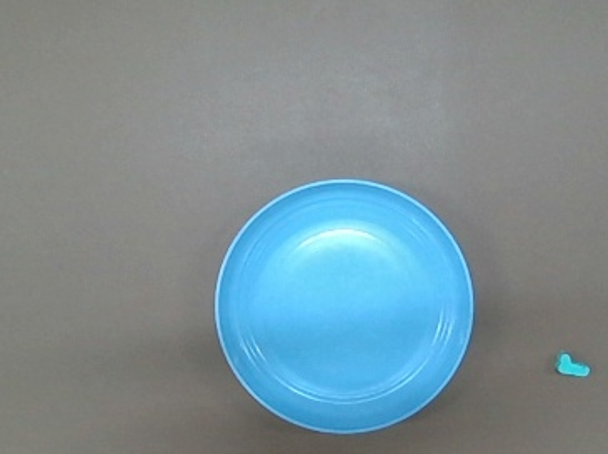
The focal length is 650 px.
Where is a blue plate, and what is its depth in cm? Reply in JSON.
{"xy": [343, 286], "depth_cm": 51.2}
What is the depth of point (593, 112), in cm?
49.9
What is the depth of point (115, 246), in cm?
51.7
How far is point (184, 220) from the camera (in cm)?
51.4
